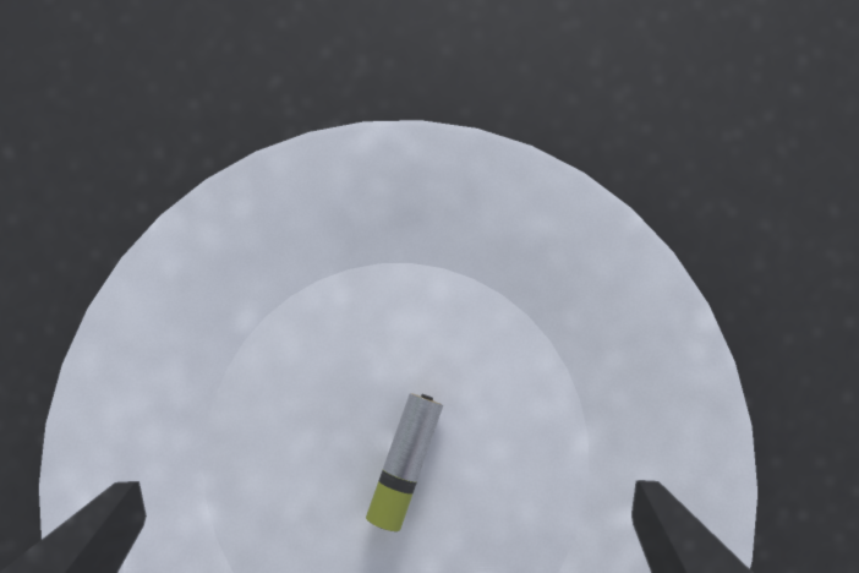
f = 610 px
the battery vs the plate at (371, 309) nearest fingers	The battery
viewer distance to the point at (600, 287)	245mm
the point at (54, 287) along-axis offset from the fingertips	146mm
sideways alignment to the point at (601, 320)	Right 76mm
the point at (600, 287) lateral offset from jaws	Right 76mm
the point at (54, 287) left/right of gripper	Left
